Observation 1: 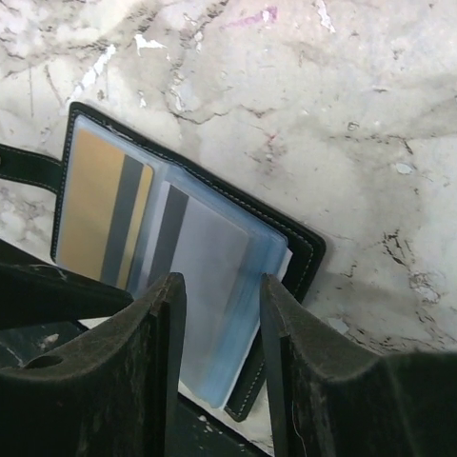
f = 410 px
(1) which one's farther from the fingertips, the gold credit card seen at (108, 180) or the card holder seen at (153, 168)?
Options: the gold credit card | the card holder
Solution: the gold credit card
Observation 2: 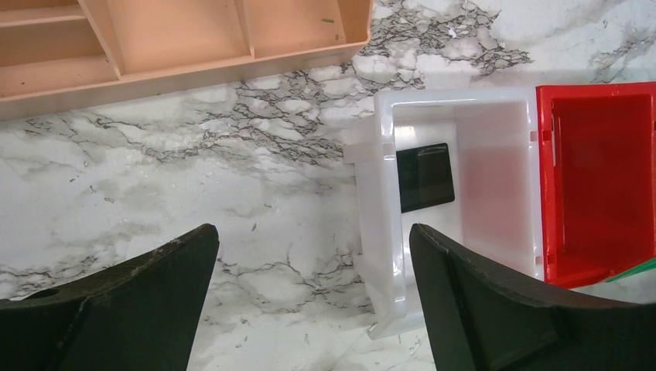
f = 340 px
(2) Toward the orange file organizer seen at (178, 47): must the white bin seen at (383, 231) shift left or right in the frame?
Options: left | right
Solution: left
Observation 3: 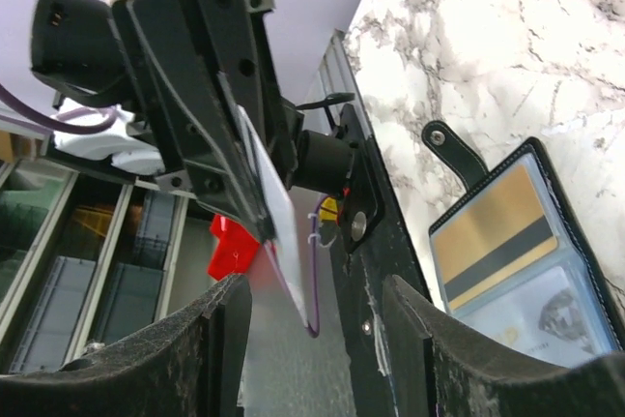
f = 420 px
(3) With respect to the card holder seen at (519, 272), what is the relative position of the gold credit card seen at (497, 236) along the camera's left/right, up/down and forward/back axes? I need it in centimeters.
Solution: left: 0.4 centimetres; up: 1.9 centimetres; forward: 2.0 centimetres
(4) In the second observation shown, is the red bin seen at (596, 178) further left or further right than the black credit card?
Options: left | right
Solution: right
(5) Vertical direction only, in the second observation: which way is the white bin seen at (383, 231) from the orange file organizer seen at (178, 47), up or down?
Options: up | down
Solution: down
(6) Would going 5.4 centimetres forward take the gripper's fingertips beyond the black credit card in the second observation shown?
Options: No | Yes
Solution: No
